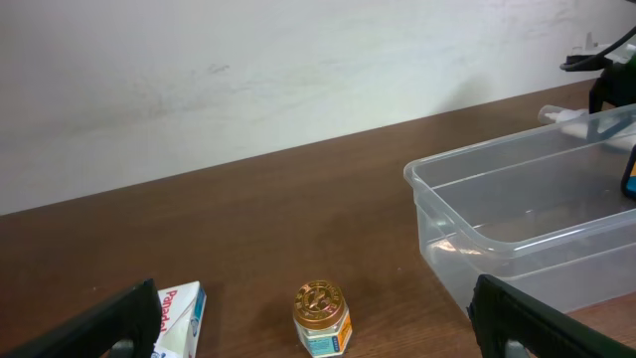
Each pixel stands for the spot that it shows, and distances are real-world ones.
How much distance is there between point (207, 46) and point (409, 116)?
398mm

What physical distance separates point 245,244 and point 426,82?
0.461 m

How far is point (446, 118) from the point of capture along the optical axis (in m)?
0.632

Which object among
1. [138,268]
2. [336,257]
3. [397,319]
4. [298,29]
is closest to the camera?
[397,319]

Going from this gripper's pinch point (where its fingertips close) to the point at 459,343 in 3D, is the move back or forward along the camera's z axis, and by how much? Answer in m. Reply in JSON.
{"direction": "forward", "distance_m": 0.151}

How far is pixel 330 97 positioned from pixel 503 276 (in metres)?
0.463

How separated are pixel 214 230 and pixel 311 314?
0.244 meters

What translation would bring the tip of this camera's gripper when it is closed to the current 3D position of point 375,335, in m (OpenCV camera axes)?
(0.047, 0.095, 0.170)

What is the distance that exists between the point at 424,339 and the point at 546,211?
0.212 metres

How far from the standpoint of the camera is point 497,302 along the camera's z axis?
82 mm

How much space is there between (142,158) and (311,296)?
489 mm

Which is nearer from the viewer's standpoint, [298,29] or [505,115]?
[298,29]

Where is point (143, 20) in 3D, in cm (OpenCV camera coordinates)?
(-27.4, -24.8, 49.7)

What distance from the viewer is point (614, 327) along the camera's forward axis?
0.781ft

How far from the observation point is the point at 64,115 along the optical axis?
0.536m

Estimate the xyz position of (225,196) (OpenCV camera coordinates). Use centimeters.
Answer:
(-14.9, 2.6, 50.9)

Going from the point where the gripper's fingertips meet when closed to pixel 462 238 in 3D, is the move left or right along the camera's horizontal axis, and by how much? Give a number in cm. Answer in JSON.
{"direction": "right", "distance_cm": 9.6}

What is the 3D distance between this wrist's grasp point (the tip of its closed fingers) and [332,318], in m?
0.154

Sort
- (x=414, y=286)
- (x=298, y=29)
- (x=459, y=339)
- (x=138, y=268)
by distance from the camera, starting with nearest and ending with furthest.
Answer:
(x=459, y=339), (x=414, y=286), (x=138, y=268), (x=298, y=29)

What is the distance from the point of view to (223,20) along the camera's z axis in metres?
0.517

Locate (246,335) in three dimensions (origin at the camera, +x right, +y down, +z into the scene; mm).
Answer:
(-65, 138, 285)

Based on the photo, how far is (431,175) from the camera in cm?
30.2

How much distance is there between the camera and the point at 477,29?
59.7cm

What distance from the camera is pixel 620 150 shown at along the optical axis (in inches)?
13.31

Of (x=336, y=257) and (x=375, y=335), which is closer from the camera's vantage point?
(x=375, y=335)

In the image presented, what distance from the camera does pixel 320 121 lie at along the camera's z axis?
62.2 centimetres

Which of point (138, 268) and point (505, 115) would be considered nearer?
point (138, 268)
